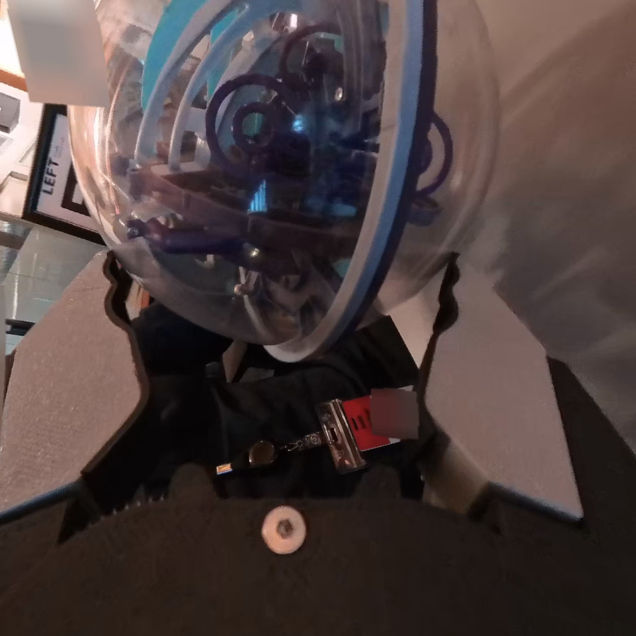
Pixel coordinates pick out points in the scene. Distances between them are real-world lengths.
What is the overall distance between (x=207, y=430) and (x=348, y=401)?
16.2 centimetres

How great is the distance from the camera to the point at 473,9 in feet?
0.402

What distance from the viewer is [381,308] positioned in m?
0.112

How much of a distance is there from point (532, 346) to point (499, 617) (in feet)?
0.198

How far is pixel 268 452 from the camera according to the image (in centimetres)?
37.2

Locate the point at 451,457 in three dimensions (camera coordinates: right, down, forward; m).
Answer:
(0.023, 0.024, 0.070)

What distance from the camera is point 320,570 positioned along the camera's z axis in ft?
0.164

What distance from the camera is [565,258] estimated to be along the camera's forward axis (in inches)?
6.42

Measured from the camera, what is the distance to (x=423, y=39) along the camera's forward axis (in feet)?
0.221

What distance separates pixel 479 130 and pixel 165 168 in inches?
3.47

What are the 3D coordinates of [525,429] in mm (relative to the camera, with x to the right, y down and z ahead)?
(38, 20, 75)

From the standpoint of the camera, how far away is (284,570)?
5.0cm

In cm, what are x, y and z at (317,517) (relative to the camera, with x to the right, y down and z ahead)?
(-0.1, 2.7, 5.5)

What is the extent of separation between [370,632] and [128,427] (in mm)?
48

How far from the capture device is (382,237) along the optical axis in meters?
0.078

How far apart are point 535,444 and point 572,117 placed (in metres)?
0.166

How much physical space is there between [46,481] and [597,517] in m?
0.086

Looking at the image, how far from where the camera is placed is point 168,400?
42.6cm
